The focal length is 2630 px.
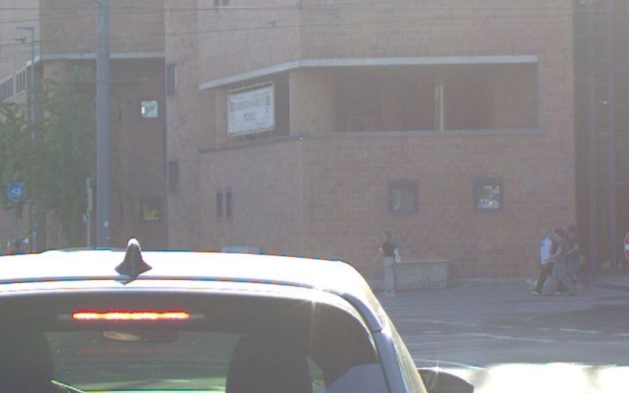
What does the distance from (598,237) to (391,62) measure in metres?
9.32

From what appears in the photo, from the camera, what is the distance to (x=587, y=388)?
1023 inches

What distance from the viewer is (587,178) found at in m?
74.6

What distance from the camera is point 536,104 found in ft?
252

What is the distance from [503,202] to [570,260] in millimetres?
8029

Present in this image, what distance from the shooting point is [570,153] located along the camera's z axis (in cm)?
7465

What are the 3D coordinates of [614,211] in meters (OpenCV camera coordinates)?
(8.50, 0.44, 74.89)

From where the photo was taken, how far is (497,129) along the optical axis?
74.7 metres

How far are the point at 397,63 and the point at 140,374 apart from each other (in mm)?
70055

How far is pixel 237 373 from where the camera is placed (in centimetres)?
564

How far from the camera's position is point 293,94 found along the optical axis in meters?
78.4

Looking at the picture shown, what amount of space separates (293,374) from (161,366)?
0.29 m

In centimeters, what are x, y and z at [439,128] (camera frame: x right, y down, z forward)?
(354, -192, 7469)

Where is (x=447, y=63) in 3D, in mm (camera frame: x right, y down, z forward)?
(3851, -3819, 76534)

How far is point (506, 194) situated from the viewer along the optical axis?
249ft

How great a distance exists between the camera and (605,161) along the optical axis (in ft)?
249
